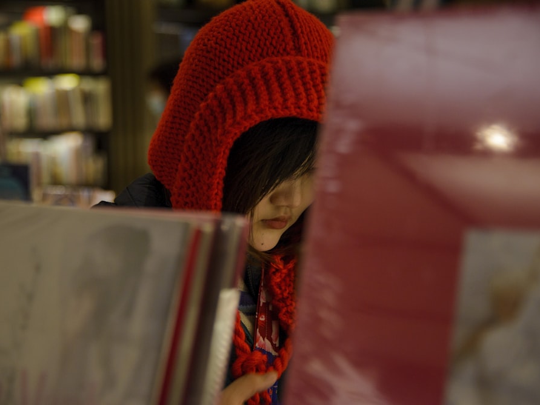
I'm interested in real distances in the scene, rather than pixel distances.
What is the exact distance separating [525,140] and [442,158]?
0.14 feet

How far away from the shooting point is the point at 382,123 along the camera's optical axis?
0.90 ft

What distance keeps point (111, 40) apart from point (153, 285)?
11.4 ft

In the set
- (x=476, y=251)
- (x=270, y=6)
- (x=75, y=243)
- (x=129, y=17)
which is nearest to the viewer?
(x=476, y=251)

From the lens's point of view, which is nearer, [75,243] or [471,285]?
[471,285]

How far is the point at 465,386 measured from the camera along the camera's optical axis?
0.25 meters

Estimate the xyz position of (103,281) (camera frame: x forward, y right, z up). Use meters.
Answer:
(0.33, -0.11, -0.05)

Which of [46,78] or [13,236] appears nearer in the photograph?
[13,236]

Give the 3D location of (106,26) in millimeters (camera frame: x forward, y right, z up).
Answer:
(3401, -1143, 1235)

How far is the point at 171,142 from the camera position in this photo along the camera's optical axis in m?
0.81

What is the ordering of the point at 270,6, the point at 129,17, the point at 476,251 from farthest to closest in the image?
1. the point at 129,17
2. the point at 270,6
3. the point at 476,251

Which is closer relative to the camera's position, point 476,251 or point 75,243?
point 476,251

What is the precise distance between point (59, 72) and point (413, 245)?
3754 millimetres

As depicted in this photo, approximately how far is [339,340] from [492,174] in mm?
122

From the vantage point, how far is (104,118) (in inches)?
141

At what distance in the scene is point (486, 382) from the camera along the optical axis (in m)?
0.25

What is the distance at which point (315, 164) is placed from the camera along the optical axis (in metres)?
0.82

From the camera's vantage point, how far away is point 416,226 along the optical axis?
0.86 feet

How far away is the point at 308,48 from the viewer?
787mm

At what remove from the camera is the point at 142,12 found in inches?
133

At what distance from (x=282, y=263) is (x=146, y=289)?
2.21ft

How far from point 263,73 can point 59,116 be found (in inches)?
128

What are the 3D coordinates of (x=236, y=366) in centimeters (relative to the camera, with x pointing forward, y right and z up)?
(82, -6, -28)
